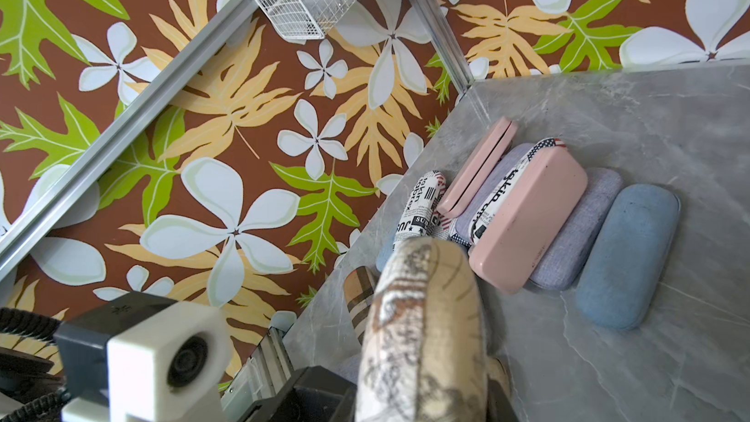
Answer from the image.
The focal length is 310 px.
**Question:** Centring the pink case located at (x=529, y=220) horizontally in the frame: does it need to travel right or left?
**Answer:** left

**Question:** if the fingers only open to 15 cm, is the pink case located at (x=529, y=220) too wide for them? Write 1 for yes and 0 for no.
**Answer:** 0

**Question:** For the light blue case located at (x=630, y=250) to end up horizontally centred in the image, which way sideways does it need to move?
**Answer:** left

